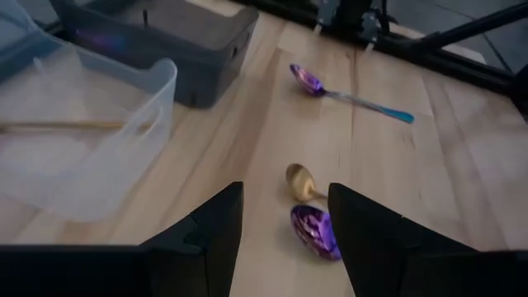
(1) vertical gripper-frame offset to the iridescent purple spoon at 310,219? Use millimetres. Tell me briefly.
Solution: A correction of 76 millimetres down.
(2) does the gripper need to shift left to line up with the iridescent purple spoon at 310,219
Write 1 for yes and 0 for no.
Solution: 0
(3) What's the lateral misalignment of the gold spoon at 299,178 relative to the jaws? Use millimetres. Tell me briefly.
Solution: Close to 23 millimetres right.
